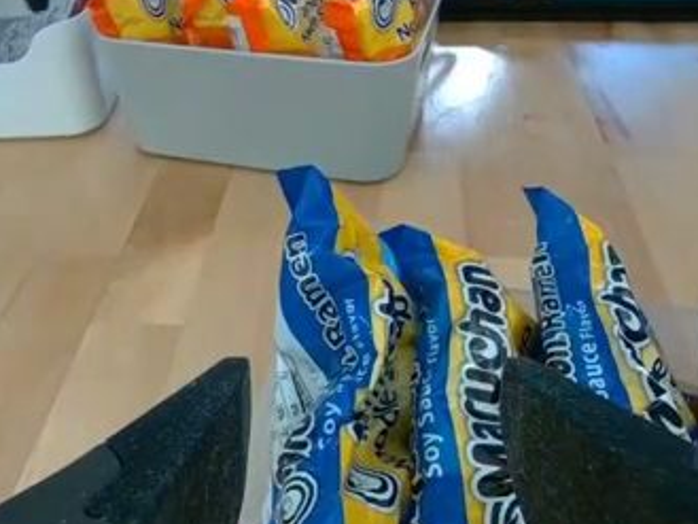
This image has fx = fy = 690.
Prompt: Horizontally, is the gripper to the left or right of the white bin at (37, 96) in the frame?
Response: Right

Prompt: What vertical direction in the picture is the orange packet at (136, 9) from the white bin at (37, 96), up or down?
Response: Up

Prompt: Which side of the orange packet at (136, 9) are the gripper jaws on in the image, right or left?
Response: Right

